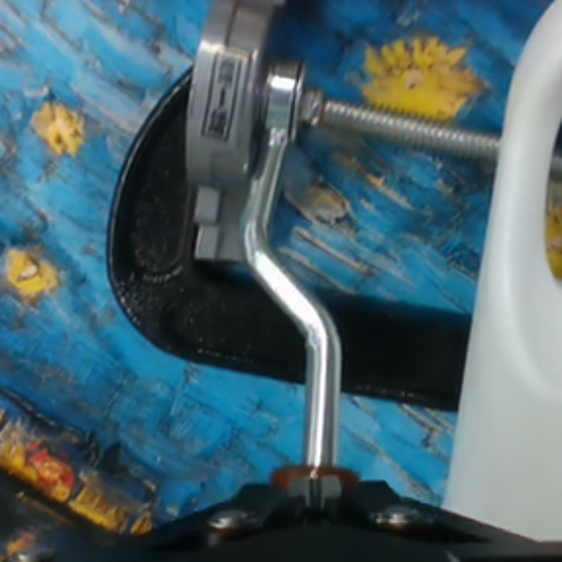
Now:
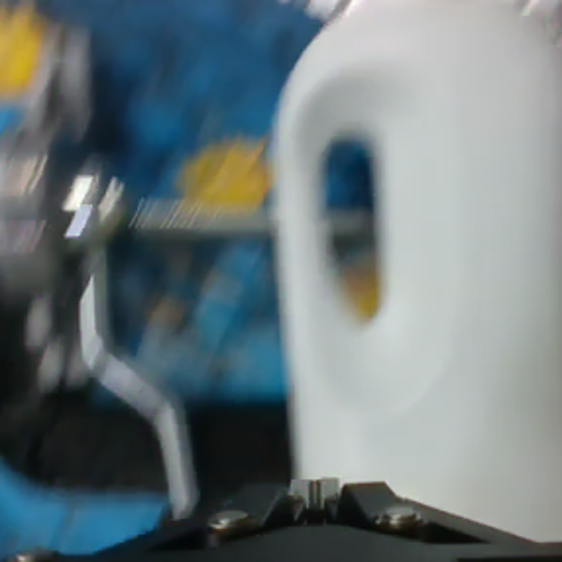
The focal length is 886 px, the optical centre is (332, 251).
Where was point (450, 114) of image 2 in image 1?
out of view
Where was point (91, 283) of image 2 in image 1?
[265, 179]
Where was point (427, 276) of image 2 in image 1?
out of view
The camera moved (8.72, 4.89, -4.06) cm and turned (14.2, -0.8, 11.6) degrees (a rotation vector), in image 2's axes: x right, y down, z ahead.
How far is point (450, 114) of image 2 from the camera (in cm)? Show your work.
Match in image 1: out of view, so can't triangulate
Depth ≈ 31.9 cm
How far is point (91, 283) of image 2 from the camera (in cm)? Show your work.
Match in image 1: (265, 179)
Lens distortion: small
With the camera's turn undone = (265, 179) rotated by (-14.2, 0.8, -11.6) degrees = (286, 413)
Parallax in x = 286 - 91 = 195 px
Pixels from centre = 286 - 332 = -46 px
Depth = (focal length * move right - pixels from centre * move ahead) / parallax = (886 * 8.72 - (-46) * (-4.06)) / 195 = (7725.92 - 186.76) / 195 = 7539.16 / 195 = 38.7 cm
